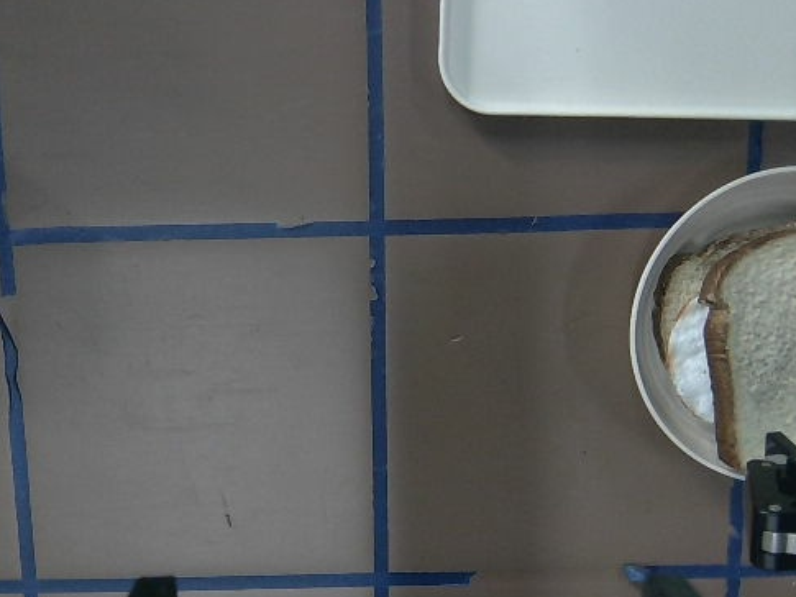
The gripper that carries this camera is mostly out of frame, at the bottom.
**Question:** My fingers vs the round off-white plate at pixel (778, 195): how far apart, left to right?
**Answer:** Right by 25.4 cm.

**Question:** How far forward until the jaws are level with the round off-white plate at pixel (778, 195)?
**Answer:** Approx. 32.5 cm.

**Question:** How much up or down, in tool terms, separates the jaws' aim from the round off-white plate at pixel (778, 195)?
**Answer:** Up by 10.0 cm.

